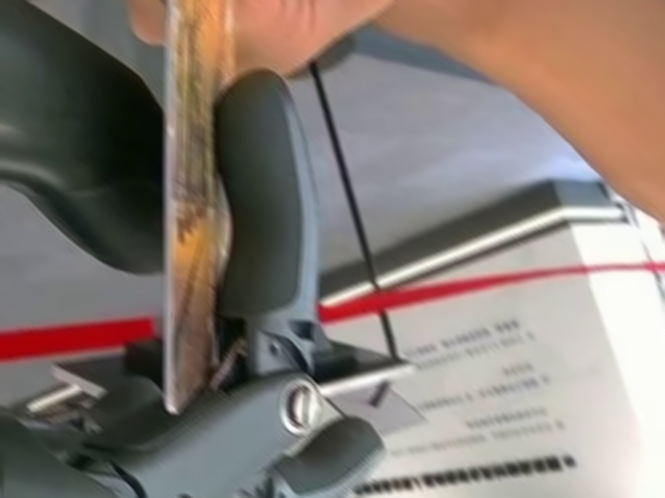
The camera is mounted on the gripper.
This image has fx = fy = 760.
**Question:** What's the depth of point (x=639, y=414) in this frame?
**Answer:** About 565 centimeters

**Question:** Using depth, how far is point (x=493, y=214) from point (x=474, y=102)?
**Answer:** About 255 centimeters

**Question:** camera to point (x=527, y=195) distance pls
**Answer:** About 593 centimeters

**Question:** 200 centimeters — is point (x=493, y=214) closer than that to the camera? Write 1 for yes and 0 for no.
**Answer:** 0

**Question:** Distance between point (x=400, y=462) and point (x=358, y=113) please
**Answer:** About 414 centimeters

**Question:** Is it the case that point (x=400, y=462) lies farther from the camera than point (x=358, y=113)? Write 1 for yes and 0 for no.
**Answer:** 1

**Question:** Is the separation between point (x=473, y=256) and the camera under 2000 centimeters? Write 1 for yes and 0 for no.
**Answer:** 1

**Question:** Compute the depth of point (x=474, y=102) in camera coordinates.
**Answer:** About 359 centimeters

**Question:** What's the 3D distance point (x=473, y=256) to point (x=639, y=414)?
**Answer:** About 163 centimeters

